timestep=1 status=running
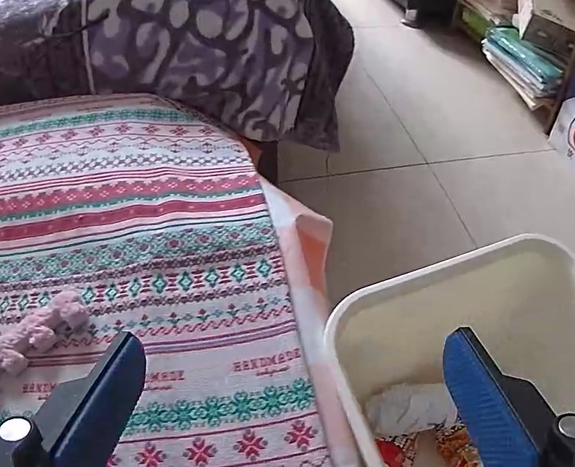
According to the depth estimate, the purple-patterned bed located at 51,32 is 450 millimeters from the camera.
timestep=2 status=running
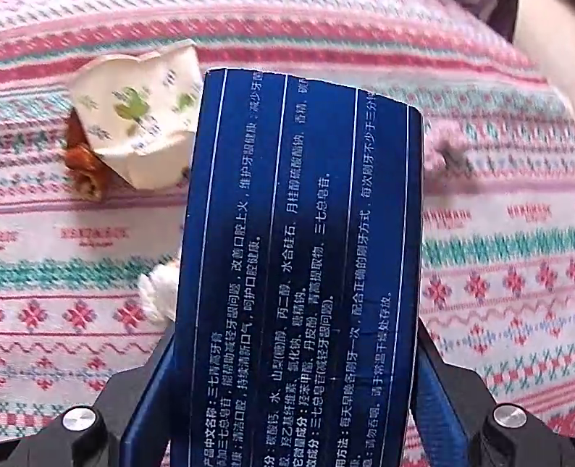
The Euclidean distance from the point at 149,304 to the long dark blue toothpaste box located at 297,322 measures 159 millimeters.
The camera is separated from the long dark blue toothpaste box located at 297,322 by 99 millimeters.
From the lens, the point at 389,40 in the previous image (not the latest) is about 1108 millimeters away.
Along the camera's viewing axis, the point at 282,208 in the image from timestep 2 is 101 millimeters out.
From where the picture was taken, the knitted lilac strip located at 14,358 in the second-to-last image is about 244 millimeters away.
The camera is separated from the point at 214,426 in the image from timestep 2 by 95 millimeters.
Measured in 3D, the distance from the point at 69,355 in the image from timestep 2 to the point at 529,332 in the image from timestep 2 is 278 millimeters.
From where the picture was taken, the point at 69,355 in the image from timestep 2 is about 218 millimeters away.
